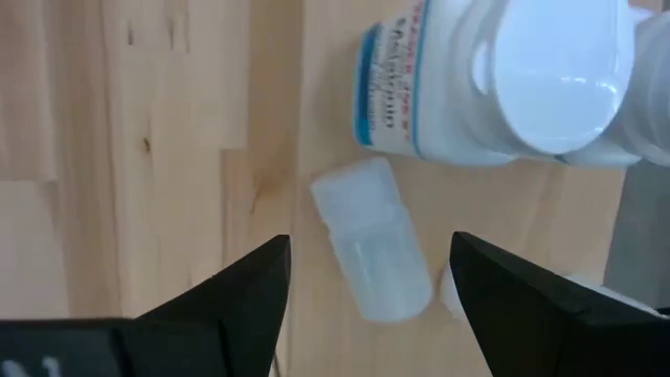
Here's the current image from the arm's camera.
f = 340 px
Q1. If you stretched a string from the chunkier white labelled bottle located at (x=492, y=78) straight to the spot at (x=151, y=49), how long would it be? Round it.
A1. approx 26 cm

Q2. quick q: the spot at (x=151, y=49) under 10 cm from the cam?
A2. nope

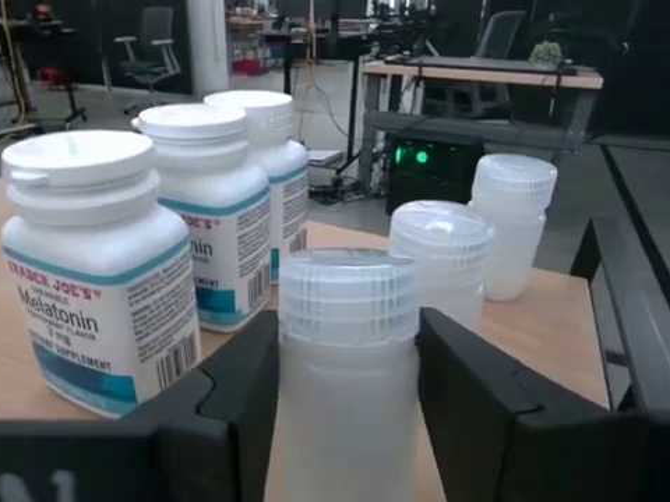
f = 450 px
Q3. If you stretched a string from the white bottles located at (x=110, y=265) straight to the spot at (x=334, y=218), how long would it be? Round it.
A3. approx 214 cm

Q4. quick q: the white bottles located at (x=110, y=265) under 7 cm from the cam?
A4. nope

